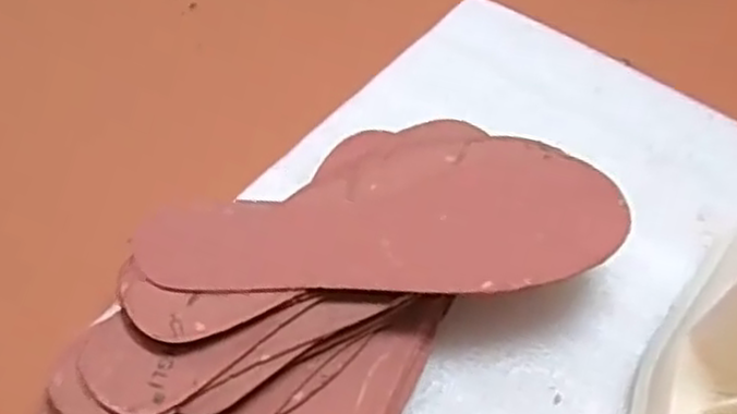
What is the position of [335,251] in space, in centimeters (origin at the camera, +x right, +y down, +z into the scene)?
(-1.7, 2.1, 37.4)

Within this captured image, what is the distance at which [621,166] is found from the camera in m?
0.50

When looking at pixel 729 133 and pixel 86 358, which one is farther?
pixel 729 133

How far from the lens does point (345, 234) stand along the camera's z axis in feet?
1.25

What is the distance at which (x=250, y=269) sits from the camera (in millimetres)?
358

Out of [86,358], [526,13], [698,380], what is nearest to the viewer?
[86,358]

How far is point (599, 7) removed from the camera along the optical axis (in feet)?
1.99

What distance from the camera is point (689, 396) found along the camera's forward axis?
14.20 inches

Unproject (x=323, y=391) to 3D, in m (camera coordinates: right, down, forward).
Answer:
(-0.021, 0.082, 0.353)

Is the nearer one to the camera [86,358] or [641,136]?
[86,358]

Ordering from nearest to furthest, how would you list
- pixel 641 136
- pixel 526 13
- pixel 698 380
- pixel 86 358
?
pixel 86 358 < pixel 698 380 < pixel 641 136 < pixel 526 13

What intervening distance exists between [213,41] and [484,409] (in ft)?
0.98

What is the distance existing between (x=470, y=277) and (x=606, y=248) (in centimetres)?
7.1

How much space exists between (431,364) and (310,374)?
64 millimetres

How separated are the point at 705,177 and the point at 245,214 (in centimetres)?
28.1

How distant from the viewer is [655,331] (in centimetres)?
42.8

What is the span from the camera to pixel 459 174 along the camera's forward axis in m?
0.42

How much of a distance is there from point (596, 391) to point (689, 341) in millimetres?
47

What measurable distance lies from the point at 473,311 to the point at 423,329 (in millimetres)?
37

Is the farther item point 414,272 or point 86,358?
point 414,272

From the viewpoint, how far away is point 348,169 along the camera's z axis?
41.2cm

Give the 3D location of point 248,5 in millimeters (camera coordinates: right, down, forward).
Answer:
(-86, -142, 551)

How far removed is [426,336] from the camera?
385 mm
